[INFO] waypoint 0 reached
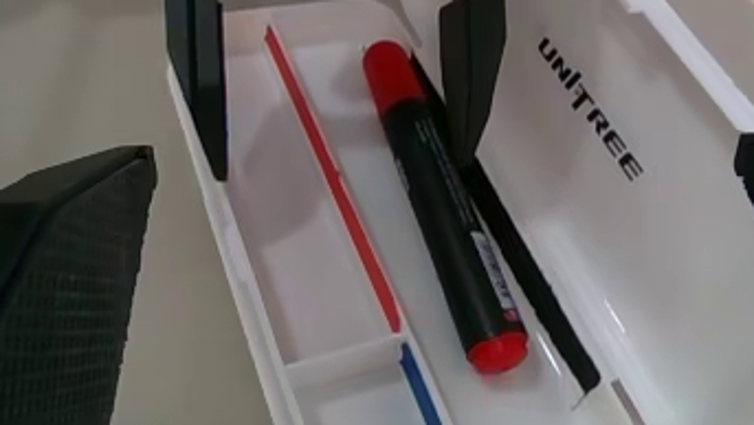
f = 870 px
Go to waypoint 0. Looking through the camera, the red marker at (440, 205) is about 10.5 inches away.
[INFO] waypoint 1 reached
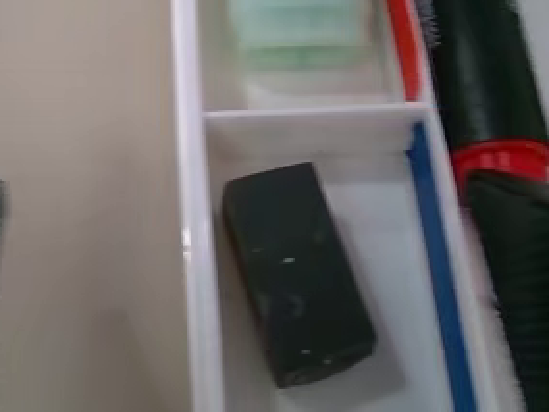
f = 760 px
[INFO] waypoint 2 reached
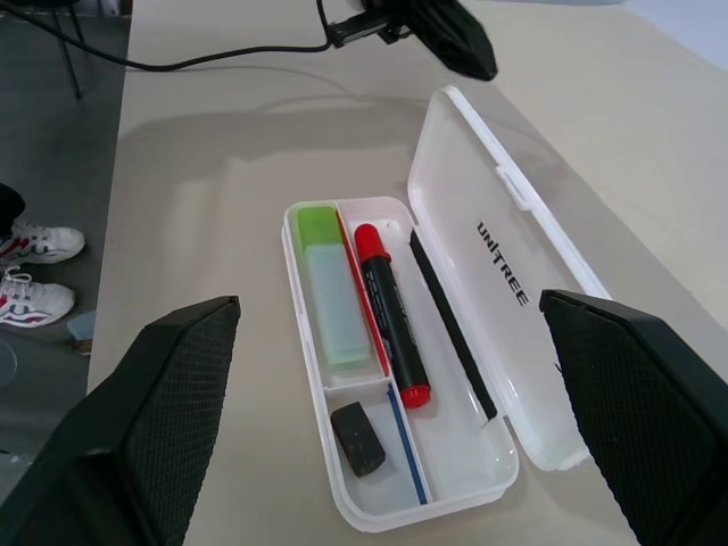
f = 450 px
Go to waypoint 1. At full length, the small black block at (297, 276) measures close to 1.3 inches.
